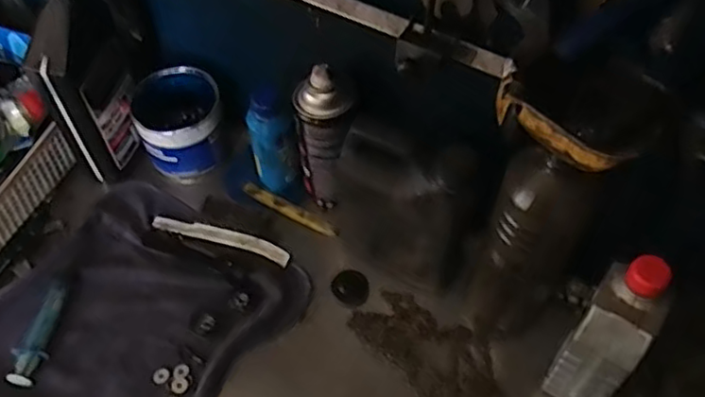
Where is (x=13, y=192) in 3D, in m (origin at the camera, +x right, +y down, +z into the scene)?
(-0.368, -0.007, 0.700)

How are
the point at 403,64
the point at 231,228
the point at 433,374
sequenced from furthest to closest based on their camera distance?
1. the point at 231,228
2. the point at 433,374
3. the point at 403,64

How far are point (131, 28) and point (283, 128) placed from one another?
0.274 m

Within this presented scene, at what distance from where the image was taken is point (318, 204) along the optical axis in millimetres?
727

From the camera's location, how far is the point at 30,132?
0.731m

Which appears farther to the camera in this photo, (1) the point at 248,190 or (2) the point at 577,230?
(1) the point at 248,190

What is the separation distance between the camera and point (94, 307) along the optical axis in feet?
2.182

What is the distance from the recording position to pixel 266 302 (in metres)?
0.674

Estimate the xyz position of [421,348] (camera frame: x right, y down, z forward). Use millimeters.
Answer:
(68, 149, 642)

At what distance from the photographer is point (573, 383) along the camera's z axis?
56.8 centimetres

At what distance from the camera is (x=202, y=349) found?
64.1 centimetres

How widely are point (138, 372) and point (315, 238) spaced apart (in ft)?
0.749

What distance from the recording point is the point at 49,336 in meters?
0.643

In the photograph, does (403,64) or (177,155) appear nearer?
(403,64)

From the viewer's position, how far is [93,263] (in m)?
0.699

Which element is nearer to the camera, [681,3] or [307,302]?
[681,3]

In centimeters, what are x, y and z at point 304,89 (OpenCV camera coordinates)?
(-4.7, -10.7, 63.3)

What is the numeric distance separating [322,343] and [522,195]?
263 millimetres

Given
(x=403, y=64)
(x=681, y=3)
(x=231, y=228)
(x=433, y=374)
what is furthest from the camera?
(x=231, y=228)

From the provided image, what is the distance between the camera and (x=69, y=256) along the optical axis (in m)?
0.696

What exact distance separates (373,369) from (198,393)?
0.168m

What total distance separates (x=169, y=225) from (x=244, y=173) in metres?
0.104

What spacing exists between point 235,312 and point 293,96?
228 mm
